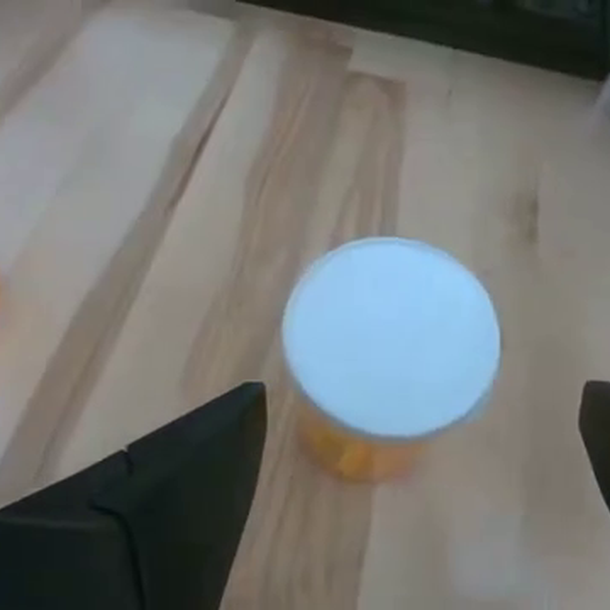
What distance lies between the upright pill bottle @ (392,353) and the tips of the gripper?
Answer:
1.2 cm
